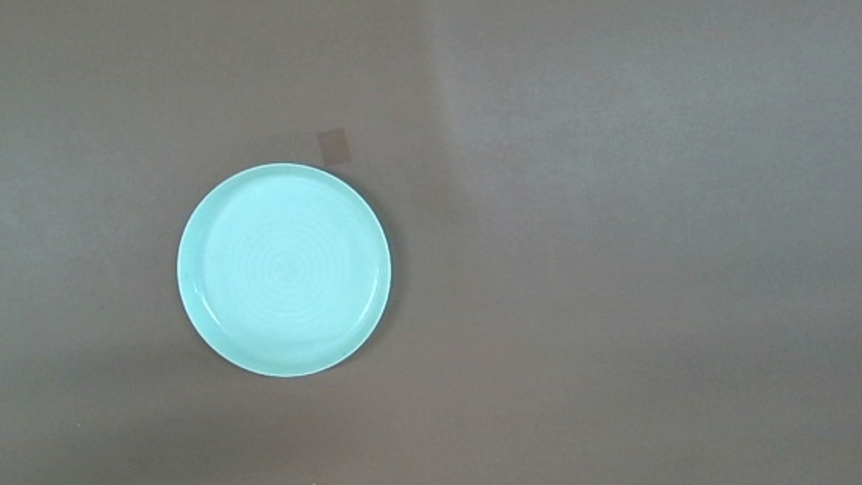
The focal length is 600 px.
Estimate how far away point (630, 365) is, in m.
0.534
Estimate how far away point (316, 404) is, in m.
0.541
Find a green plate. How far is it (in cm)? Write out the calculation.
Pixel: (282, 253)
Opposite edges: (177, 270), (390, 270)
Size in the image = 390 - 177 = 213 px
Physical size: about 18.6 cm
Distance from the camera = focal length * physical size / size in the image = 600 * 18.6 / 213 = 52.4 cm
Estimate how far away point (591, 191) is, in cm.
52.3
